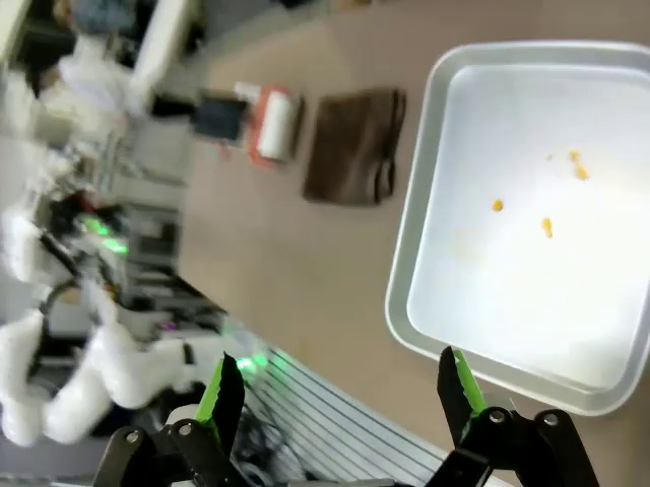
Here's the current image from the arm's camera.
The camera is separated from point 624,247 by 0.256 m.
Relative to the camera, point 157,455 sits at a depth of 0.082 m.
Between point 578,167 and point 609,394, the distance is 0.219 m.
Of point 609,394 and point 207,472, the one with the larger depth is point 609,394.
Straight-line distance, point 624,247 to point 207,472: 0.360 m.
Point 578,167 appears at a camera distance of 0.295 m.
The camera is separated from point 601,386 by 0.258 m.
